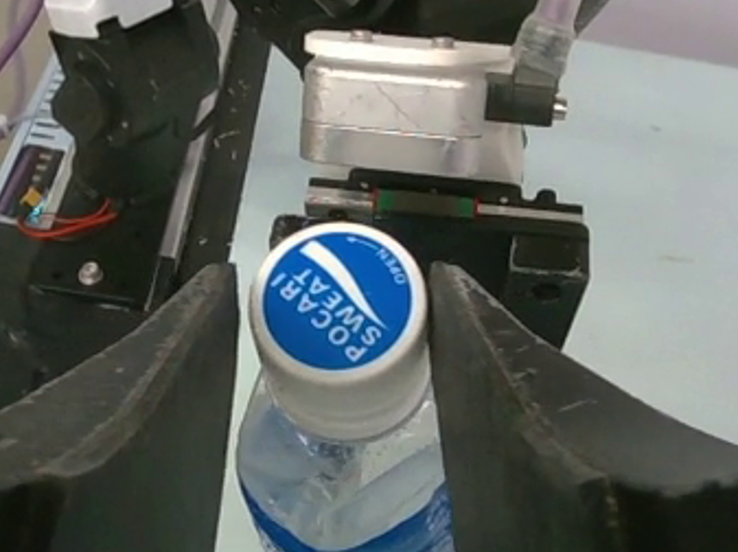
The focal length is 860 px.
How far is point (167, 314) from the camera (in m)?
0.12
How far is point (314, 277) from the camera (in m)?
0.14
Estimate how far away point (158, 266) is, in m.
0.54
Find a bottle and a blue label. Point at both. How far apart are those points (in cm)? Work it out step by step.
Bottle: at (340, 474), depth ≈ 16.3 cm
Blue label: at (336, 299), depth ≈ 13.4 cm
Gap across the image ≈ 3.7 cm
Depth gap = 16.3 - 13.4 = 2.9 cm
Straight-line distance = √(gap across the image² + depth gap²) = √(3.7² + 2.9²) = 4.7 cm
